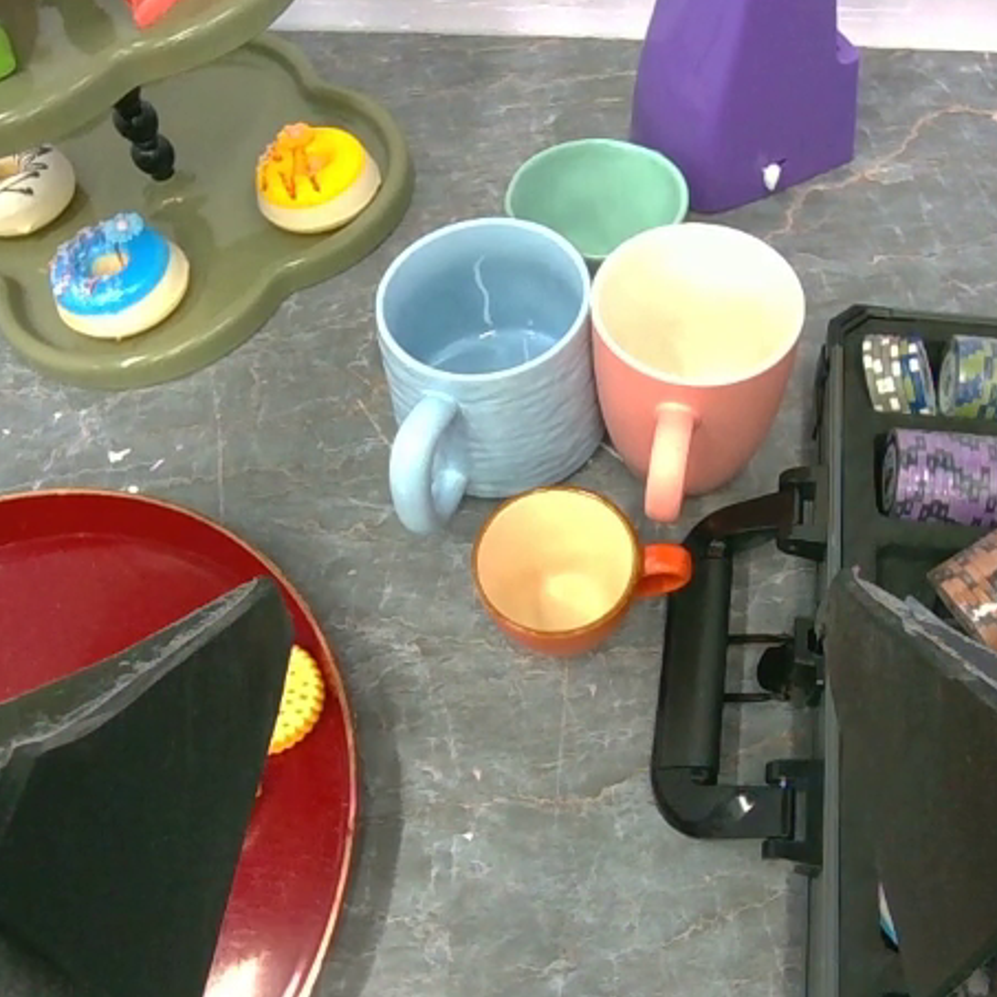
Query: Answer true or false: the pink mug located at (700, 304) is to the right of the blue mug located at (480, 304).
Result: True
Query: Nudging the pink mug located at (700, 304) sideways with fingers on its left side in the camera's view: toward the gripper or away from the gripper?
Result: Away from the gripper
